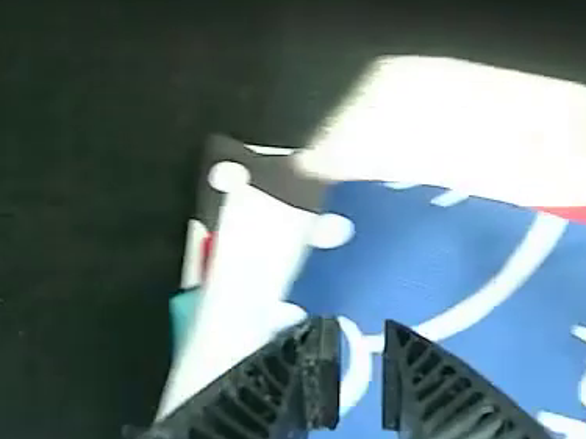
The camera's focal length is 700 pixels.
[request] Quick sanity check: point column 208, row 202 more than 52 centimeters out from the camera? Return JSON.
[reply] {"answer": false}
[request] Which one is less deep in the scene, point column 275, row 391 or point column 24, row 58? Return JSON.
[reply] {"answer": "point column 275, row 391"}
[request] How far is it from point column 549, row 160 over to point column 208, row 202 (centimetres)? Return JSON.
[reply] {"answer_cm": 13.4}
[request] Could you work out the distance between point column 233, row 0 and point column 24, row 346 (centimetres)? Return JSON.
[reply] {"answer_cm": 14.3}
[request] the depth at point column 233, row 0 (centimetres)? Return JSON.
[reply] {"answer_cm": 27.4}
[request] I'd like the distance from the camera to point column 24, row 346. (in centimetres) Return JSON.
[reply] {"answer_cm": 24.7}
